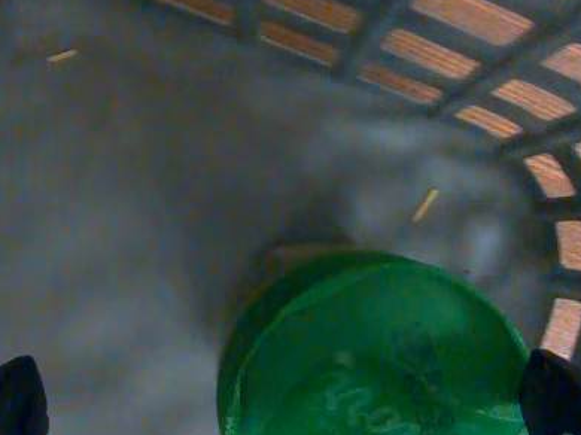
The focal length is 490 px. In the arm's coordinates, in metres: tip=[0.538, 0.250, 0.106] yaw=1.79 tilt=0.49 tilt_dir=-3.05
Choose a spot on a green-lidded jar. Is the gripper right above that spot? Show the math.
Green-lidded jar: pixel (376, 356)
Where the gripper would land: (282, 380)
Error right in the picture ≈ 0.018 m
Error up in the picture ≈ 0.005 m
Picture right, in the arm's axes = (cos(yaw), sin(yaw)) = (cos(1.79), sin(1.79)) = (-0.217, 0.976)
Picture up, in the arm's axes = (-sin(yaw), cos(yaw)) = (-0.976, -0.217)
Move = error right · picture right + error up · picture up = 0.018 · (-0.217, 0.976) + 0.005 · (-0.976, -0.217) = (-0.009, 0.016) m
Target = tip + move = (0.538, 0.250) + (-0.009, 0.016) = (0.529, 0.266) m
Distance to move = √((-0.009)² + 0.016²) = 0.018 m
Lined up (within 0.02 m)? 0.018 < 0.02, so yes
